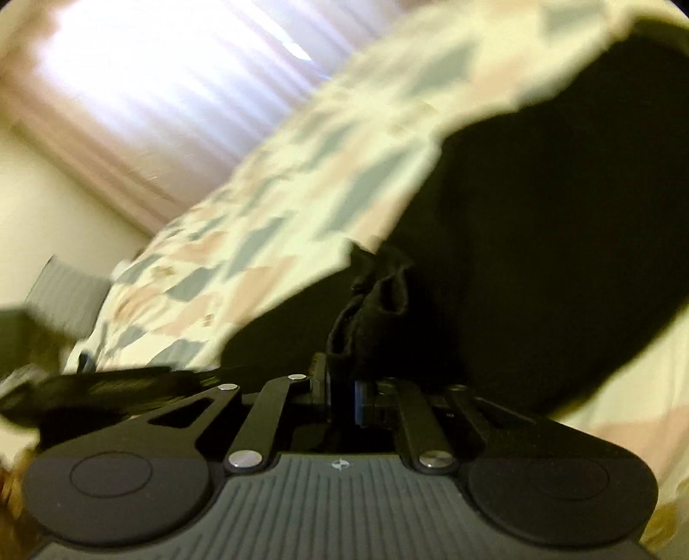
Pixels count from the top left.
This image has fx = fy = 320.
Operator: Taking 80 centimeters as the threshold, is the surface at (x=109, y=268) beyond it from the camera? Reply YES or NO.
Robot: YES.
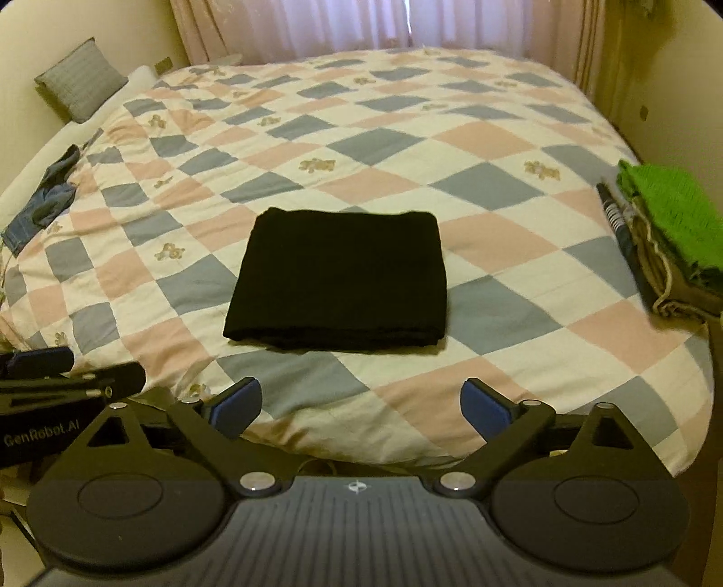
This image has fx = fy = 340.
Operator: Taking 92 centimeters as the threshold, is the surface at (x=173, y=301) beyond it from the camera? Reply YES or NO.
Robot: NO.
